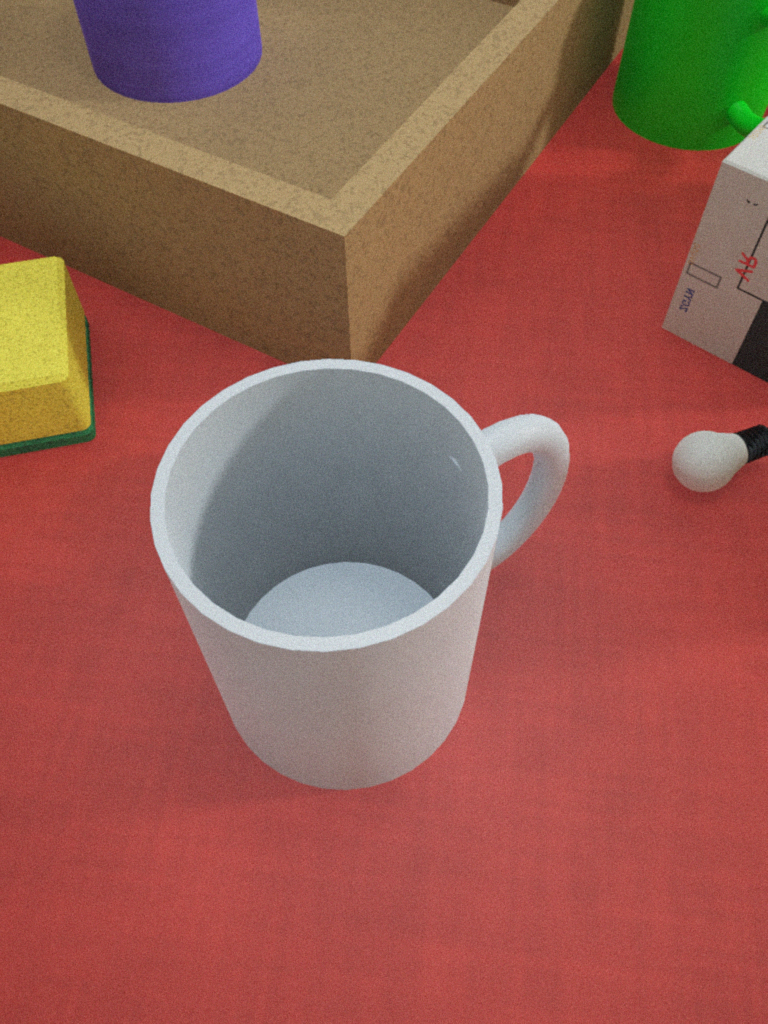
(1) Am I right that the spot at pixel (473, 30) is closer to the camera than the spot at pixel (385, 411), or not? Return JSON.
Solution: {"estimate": false}
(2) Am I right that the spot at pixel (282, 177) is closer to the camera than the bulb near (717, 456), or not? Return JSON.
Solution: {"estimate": false}
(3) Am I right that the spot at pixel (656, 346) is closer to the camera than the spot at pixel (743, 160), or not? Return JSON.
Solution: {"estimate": false}
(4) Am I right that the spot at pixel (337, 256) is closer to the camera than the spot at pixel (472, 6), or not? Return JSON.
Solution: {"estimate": true}
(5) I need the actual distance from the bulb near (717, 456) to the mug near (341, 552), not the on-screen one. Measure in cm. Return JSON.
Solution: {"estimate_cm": 13.2}
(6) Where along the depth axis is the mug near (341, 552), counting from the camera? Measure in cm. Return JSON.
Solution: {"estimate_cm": 28.5}
